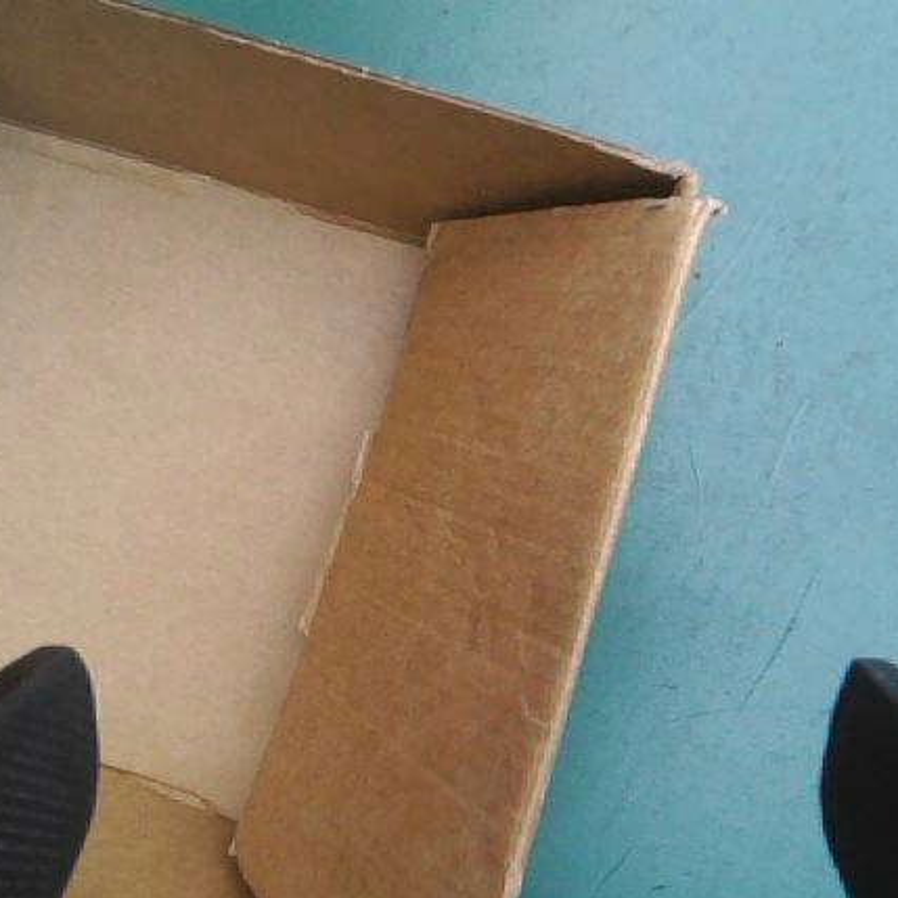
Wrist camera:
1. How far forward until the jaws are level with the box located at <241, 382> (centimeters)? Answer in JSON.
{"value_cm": 17.9}
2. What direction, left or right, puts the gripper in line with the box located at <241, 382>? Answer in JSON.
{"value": "left"}
